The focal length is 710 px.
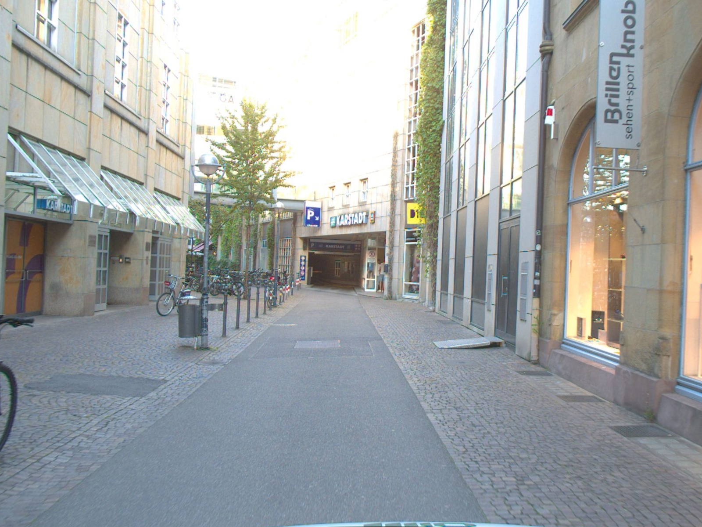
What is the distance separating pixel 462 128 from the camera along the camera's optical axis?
20711 mm

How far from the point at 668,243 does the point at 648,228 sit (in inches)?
18.2

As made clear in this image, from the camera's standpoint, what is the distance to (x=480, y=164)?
57.9 feet

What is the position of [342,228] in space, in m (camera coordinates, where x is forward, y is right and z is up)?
(41.02, -0.48, 1.95)

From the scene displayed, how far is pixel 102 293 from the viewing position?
20831mm

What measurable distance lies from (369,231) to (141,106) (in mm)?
16377

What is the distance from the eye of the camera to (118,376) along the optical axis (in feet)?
32.5

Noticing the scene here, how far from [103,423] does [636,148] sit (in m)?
6.21

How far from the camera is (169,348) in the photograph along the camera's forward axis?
43.2 feet

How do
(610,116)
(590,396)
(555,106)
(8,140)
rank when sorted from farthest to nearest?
(8,140) → (555,106) → (590,396) → (610,116)

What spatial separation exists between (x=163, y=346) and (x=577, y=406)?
26.9ft

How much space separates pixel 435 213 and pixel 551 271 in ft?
46.6

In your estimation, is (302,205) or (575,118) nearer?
(575,118)

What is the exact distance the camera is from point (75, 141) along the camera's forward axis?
58.3ft

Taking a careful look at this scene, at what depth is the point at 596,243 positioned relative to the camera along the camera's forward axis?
37.2 feet

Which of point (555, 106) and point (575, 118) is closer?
point (575, 118)

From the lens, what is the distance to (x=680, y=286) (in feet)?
23.3

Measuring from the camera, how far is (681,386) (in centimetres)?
706

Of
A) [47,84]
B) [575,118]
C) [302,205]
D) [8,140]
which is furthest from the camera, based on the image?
[302,205]

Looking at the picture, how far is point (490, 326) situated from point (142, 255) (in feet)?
43.5

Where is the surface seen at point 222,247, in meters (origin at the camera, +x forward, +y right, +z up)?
(67.95, -12.21, 1.40)

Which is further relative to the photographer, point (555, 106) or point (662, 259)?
point (555, 106)

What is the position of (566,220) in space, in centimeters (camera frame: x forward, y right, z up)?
(1100, 339, 65)
